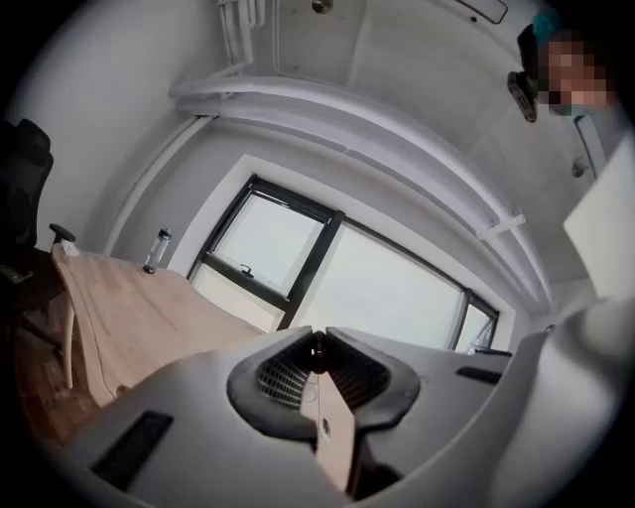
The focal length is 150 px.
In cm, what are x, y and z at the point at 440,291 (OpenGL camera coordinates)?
(126.5, -38.9, -126.4)

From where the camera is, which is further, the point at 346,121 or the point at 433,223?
the point at 433,223

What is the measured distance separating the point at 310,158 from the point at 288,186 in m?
0.326

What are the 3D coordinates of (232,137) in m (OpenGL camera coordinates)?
(-0.828, 1.145, -1.140)

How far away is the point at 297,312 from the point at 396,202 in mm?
1134

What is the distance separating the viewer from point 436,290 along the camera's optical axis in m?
1.265

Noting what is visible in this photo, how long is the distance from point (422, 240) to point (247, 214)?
5.047ft

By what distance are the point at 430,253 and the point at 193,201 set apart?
6.615 feet

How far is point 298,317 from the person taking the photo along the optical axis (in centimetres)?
115.4

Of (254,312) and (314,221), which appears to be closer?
(254,312)

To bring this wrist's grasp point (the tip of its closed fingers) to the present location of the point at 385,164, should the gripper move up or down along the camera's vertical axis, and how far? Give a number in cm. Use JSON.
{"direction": "up", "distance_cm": 64.3}

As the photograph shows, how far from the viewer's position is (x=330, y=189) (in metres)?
1.070

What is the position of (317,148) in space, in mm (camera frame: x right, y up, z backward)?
(1, 842, -1054)

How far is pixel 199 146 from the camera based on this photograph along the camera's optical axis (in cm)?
110.7

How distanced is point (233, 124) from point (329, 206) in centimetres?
128.8

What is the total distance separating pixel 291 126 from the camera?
0.870 meters

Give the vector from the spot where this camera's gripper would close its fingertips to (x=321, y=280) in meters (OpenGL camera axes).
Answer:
(0.034, -0.171, -1.127)

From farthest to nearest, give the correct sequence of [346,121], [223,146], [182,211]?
[223,146] → [182,211] → [346,121]

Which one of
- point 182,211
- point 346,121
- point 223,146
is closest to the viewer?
point 346,121

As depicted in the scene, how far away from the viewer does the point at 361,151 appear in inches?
33.58

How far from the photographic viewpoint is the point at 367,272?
4.177ft

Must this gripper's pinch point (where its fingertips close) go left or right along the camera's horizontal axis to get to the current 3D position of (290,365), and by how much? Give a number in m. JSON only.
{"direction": "left", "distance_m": 0.022}

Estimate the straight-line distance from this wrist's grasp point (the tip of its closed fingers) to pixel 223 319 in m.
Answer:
0.778

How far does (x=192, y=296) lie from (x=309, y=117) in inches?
51.27

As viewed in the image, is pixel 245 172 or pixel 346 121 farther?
pixel 245 172

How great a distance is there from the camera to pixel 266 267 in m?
1.233

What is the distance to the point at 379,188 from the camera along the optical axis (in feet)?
3.538
